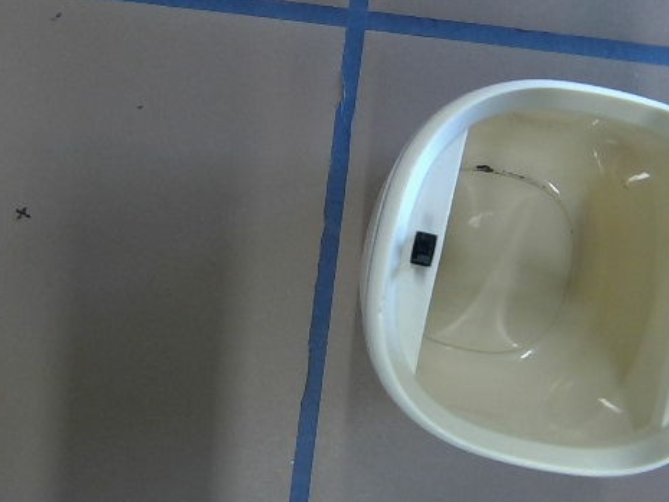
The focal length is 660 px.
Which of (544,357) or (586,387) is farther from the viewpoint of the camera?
(544,357)

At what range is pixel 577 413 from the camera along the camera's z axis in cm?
30.7

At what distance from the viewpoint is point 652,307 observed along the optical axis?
0.977 feet

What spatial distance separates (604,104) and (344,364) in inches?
7.82

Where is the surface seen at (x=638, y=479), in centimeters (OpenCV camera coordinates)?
(16.8, 12.7, 36.9)

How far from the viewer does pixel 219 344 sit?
363mm

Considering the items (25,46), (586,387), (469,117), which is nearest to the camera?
(469,117)

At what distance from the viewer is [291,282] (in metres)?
0.362

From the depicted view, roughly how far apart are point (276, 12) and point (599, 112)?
193mm

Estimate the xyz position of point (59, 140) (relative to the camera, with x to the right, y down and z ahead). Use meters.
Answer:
(-0.147, -0.060, 0.356)

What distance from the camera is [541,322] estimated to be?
1.180ft

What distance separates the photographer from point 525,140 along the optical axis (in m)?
0.351

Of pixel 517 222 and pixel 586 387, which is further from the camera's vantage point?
pixel 517 222

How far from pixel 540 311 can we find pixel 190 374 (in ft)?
0.632

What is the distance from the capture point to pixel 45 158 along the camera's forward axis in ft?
1.170

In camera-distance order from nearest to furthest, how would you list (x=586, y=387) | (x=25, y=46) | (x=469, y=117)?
(x=469, y=117), (x=586, y=387), (x=25, y=46)

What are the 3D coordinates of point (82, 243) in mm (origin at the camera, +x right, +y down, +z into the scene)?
(-136, -4, 359)

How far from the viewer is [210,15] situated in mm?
354

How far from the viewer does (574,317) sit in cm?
35.6

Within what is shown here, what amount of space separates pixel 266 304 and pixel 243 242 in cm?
3.6

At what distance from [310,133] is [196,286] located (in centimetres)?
10.4

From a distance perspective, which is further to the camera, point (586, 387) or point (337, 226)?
point (337, 226)

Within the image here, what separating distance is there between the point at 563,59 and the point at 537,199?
0.077 metres
